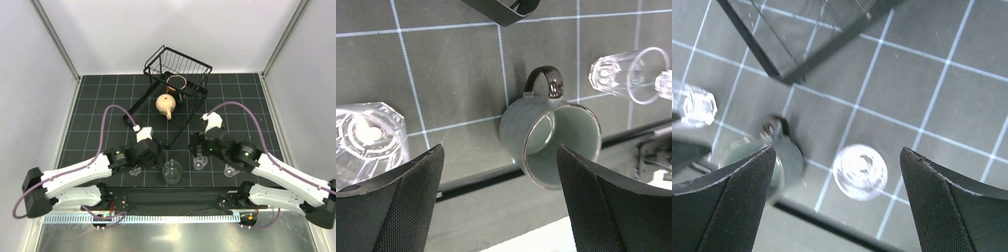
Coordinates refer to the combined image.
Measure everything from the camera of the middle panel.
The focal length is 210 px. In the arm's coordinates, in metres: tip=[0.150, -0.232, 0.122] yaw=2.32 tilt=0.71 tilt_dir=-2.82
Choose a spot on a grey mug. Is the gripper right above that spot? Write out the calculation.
Grey mug: at (546, 141)
Where the gripper would land: (469, 121)
Gap right in the image ≈ 0.107 m
Gap up in the image ≈ -0.036 m
Image right, in the arm's axes = (cos(yaw), sin(yaw)) = (cos(2.32), sin(2.32)) = (-0.681, 0.732)
Image up, in the arm's axes = (-sin(yaw), cos(yaw)) = (-0.732, -0.681)
Move = gap right × image right + gap up × image up = 0.107 × (-0.681, 0.732) + (-0.036) × (-0.732, -0.681) = (-0.047, 0.103) m
Target = tip + move = (0.150, -0.232) + (-0.047, 0.103) = (0.103, -0.129) m
Distance to move = √((-0.047)² + 0.103²) = 0.113 m
Lined up (within 0.02 m)? 0.113 ≥ 0.02, so no
